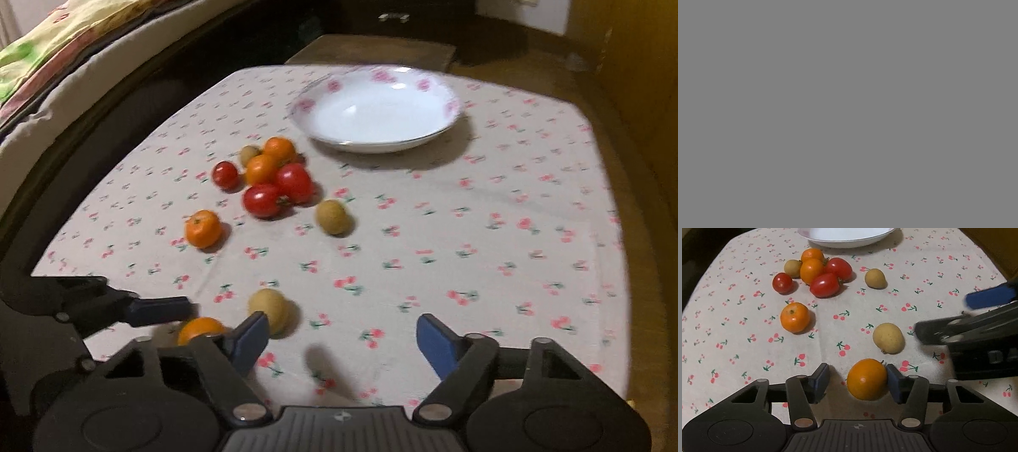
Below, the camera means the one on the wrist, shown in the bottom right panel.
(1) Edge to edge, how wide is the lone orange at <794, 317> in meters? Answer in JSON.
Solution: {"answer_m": 0.034}
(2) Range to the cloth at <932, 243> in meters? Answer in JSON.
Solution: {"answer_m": 0.299}
